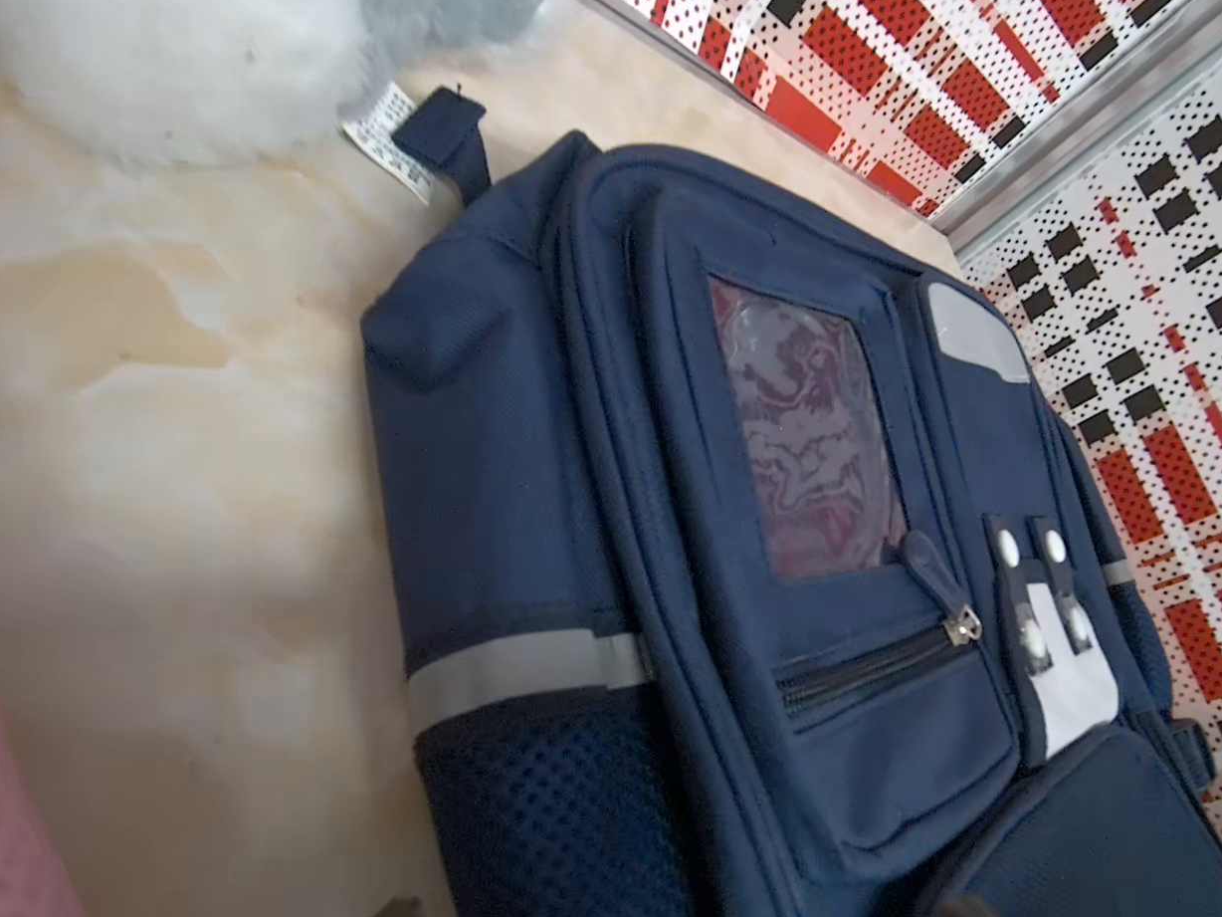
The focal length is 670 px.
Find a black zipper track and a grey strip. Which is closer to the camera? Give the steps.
Black zipper track: pixel (868, 674), depth ≈ 17.7 cm
Grey strip: pixel (516, 666), depth ≈ 12.4 cm
Depths: 12.4 < 17.7
Answer: grey strip
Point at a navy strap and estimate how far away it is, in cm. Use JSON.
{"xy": [437, 134], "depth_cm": 19.2}
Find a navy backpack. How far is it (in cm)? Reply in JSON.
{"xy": [788, 674], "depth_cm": 15.2}
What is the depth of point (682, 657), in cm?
13.6
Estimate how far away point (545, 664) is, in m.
0.125
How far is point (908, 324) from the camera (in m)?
0.256
